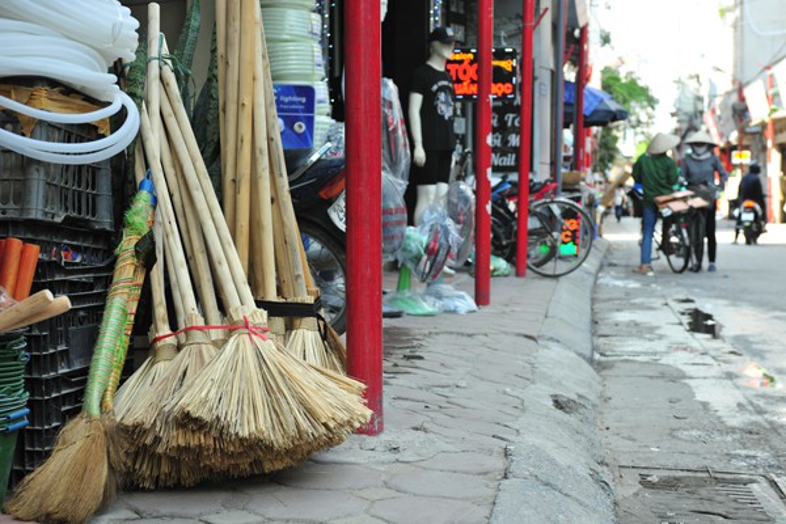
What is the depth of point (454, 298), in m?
7.676
